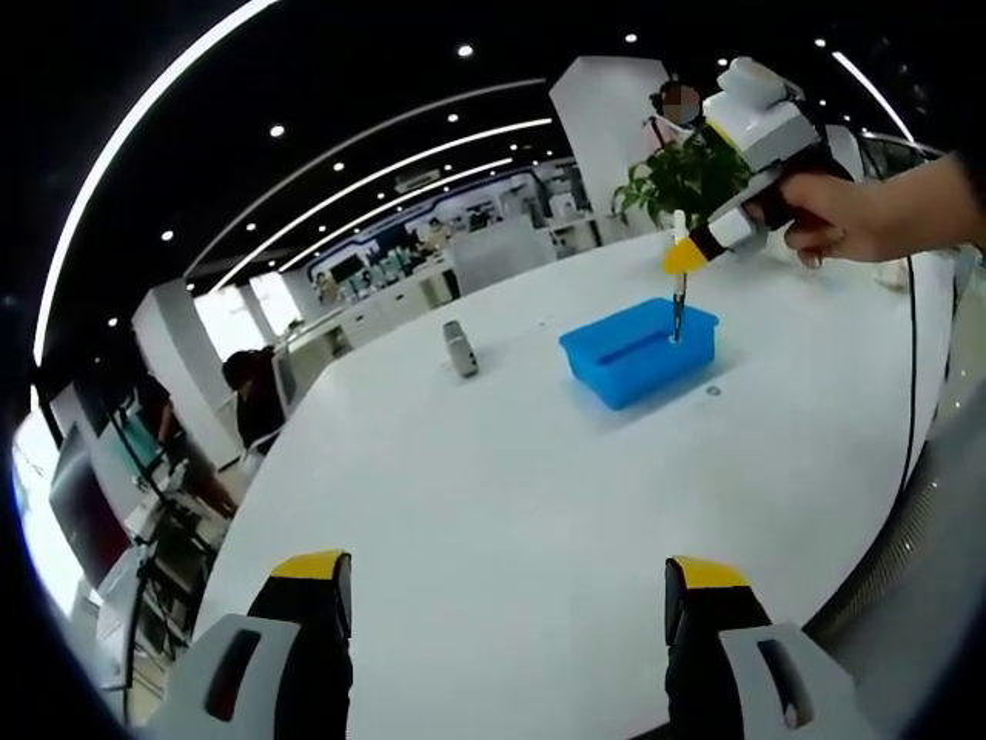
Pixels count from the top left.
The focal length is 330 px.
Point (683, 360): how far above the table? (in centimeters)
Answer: It's 2.2 centimetres up.
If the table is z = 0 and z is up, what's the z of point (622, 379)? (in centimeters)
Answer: It's 3.8 centimetres up.
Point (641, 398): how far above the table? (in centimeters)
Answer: Its height is 0.0 centimetres.
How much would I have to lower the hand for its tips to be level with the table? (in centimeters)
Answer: I'd estimate 10.9 centimetres.
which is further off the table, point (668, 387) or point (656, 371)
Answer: It's point (656, 371).
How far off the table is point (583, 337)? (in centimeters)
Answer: Its height is 4.3 centimetres.
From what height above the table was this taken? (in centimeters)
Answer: It's 21.6 centimetres up.
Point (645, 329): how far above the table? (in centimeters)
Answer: It's 1.8 centimetres up.
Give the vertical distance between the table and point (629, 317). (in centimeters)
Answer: It's 4.2 centimetres up.
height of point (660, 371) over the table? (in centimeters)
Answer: Its height is 2.4 centimetres.
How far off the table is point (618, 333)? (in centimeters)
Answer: It's 2.9 centimetres up.
